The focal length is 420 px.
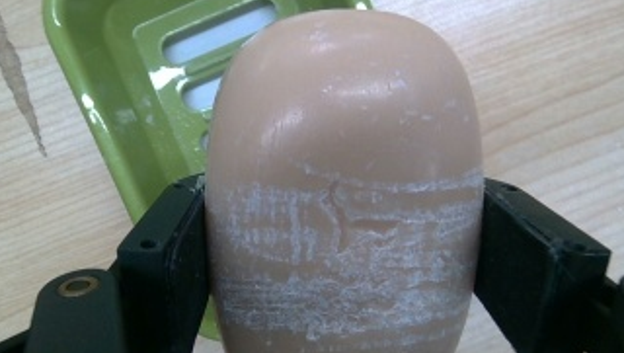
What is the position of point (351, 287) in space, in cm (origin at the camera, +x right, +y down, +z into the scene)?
(0.7, 1.9, 7.2)

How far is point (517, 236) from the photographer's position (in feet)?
0.254

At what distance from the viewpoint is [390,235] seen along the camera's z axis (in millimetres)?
71

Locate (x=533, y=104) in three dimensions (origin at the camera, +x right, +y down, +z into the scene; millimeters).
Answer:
(85, -28, 167)

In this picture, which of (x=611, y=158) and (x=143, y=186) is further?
(x=611, y=158)

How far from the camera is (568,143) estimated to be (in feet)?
0.554

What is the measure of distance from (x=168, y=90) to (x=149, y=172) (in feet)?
0.104

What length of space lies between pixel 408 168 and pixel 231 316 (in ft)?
0.138

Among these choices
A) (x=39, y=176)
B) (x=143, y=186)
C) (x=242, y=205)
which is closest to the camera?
(x=242, y=205)

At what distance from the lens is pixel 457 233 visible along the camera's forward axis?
0.250ft

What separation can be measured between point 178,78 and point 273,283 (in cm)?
10.6

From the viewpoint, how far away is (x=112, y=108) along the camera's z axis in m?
0.135

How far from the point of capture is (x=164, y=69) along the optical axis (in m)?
0.153

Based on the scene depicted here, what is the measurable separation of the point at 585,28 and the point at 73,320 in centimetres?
18.9

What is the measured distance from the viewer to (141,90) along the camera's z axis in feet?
0.492

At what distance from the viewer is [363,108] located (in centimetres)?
6.8

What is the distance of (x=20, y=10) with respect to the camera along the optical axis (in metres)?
0.156

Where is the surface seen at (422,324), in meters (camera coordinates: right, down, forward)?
(0.020, 0.027, 0.075)

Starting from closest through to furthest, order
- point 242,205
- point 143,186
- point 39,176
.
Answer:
point 242,205 < point 143,186 < point 39,176

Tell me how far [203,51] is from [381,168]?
109 mm

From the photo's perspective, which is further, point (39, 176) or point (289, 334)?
point (39, 176)

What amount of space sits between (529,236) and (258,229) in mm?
47

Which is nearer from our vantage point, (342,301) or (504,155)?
(342,301)
